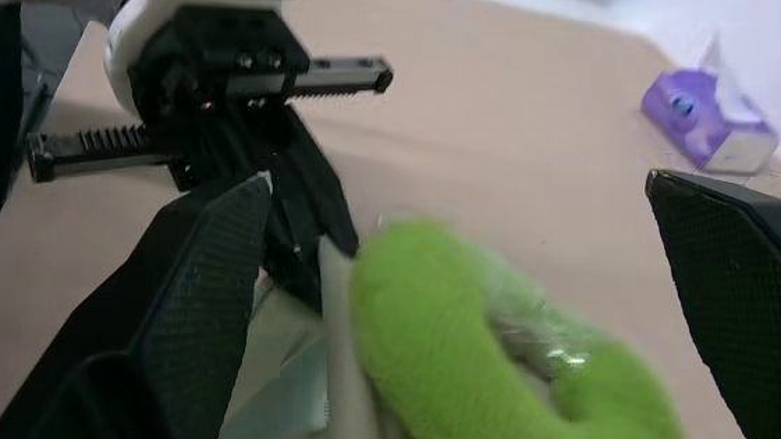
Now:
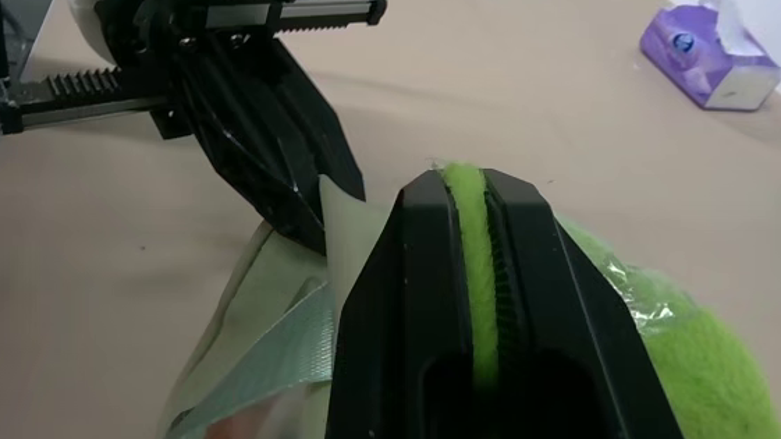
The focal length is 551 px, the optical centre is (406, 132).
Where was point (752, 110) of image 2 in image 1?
[751, 174]
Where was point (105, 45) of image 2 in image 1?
[132, 102]
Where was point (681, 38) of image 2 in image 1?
[681, 101]
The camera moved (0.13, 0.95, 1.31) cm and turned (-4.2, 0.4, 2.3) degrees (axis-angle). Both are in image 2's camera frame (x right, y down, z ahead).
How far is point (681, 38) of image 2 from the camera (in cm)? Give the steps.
Match in image 1: (681, 101)
Lens distortion: small
With the camera's turn undone = (681, 101) rotated by (4.2, -0.4, -2.3) degrees = (676, 49)
Parallax in y = 49 - 38 = 11 px
Pixels from centre = 49 - 132 = -83 px
Depth = (focal length * move down - pixels from centre * move ahead) / parallax = (551 * 0.95 - (-83) * 1.31) / 11 = (523.45 - (-108.73)) / 11 = 632.18 / 11 = 57.5 cm
